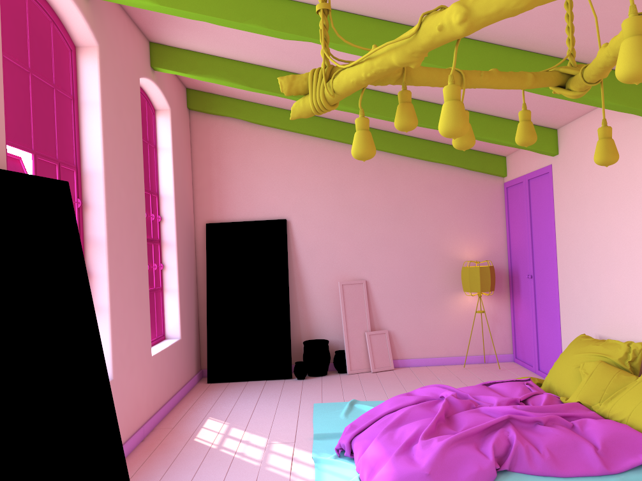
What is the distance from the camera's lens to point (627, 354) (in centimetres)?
463

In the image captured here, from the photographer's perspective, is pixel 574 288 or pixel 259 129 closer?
pixel 574 288

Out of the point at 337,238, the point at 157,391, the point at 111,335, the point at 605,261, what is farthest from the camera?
the point at 337,238

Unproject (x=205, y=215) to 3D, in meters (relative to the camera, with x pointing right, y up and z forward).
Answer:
(-1.66, 0.36, 8.15)

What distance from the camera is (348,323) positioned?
311 inches

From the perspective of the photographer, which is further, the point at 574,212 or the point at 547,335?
the point at 547,335

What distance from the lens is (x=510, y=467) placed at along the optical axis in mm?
3618

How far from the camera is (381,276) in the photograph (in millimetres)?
8125

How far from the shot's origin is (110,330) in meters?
4.75

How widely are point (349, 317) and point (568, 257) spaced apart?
3.03 metres

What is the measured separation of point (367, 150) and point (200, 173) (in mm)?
6230

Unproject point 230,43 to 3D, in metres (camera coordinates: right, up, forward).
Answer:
(-0.93, 2.02, 5.82)

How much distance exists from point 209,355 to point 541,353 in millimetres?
4348

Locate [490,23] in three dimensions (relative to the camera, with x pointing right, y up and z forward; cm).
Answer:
(52, 66, 173)

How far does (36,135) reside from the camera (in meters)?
4.09

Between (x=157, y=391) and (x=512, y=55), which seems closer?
(x=512, y=55)

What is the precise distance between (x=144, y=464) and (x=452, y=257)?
5.09 m

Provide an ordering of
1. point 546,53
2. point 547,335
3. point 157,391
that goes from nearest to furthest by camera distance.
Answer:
point 546,53
point 157,391
point 547,335

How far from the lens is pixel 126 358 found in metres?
5.07

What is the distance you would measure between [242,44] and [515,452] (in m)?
4.47

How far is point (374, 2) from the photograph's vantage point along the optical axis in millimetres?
4231

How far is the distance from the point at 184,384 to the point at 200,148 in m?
3.32

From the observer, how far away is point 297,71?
6.26 meters
